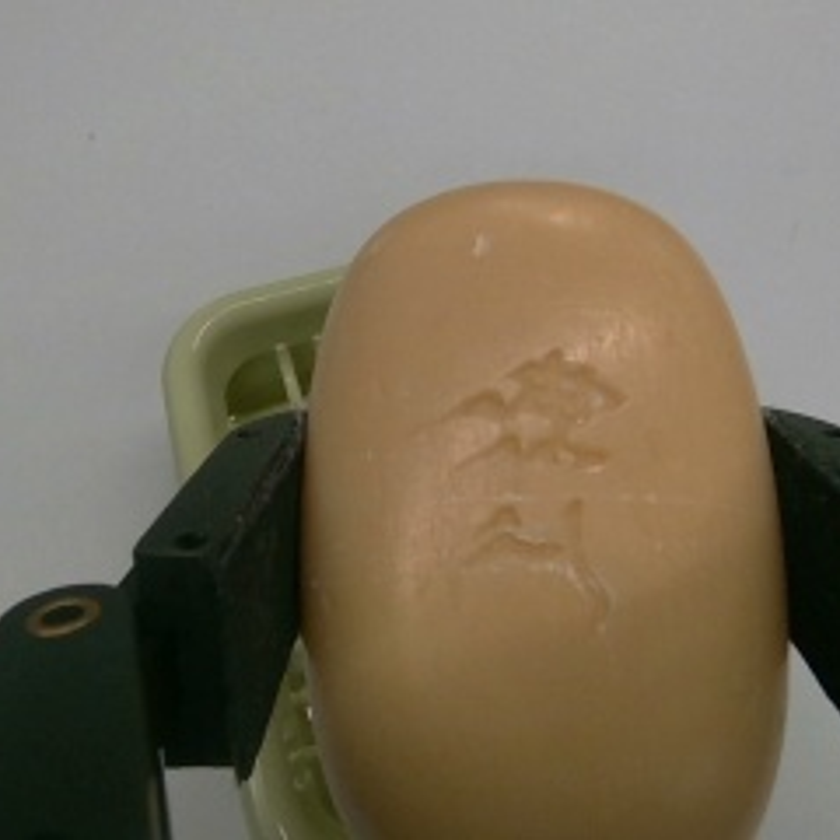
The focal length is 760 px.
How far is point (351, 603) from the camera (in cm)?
7.5
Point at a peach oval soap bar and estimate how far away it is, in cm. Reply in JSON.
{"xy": [547, 600], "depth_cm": 7.2}
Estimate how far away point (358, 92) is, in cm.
24.5
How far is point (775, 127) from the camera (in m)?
0.24
